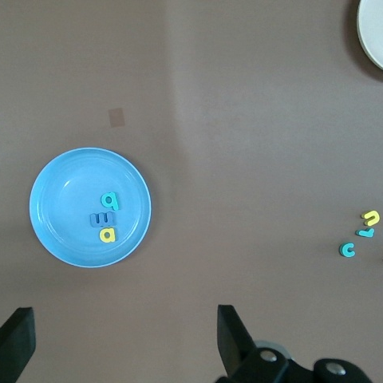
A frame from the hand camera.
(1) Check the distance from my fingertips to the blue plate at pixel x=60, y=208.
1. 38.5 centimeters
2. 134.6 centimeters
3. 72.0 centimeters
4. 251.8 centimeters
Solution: 1
